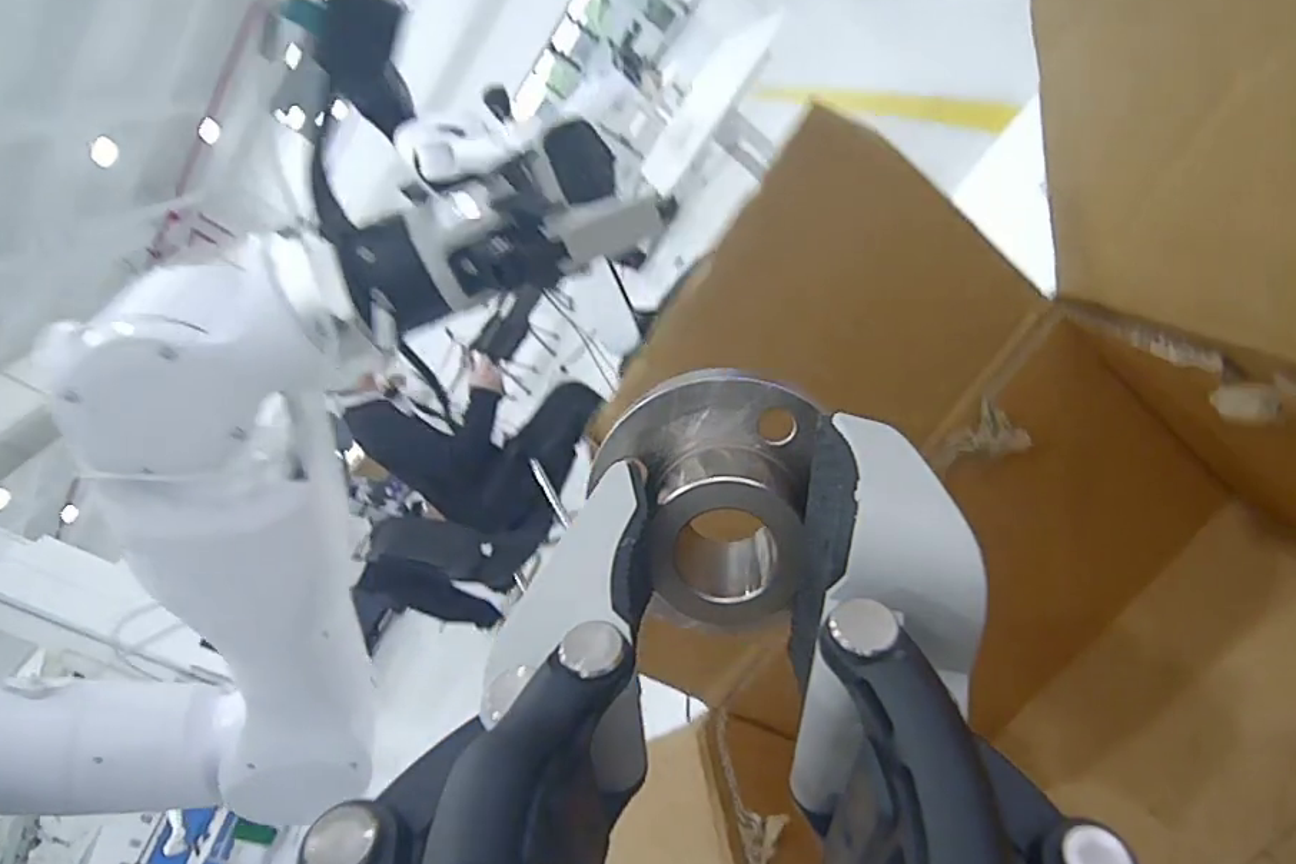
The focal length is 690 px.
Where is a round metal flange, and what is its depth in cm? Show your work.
Position in the image: (720, 444)
Edge pixels: (684, 622), (714, 370)
Size in the image = √((714 - 684)² + (622 - 370)²) = 254 px
Actual size ≈ 4.8 cm
Depth = focal length × actual size / size in the image = 690 × 4.8 / 254 = 13.0 cm
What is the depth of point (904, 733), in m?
0.08
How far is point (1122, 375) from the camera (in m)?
0.27
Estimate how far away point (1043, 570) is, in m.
0.31
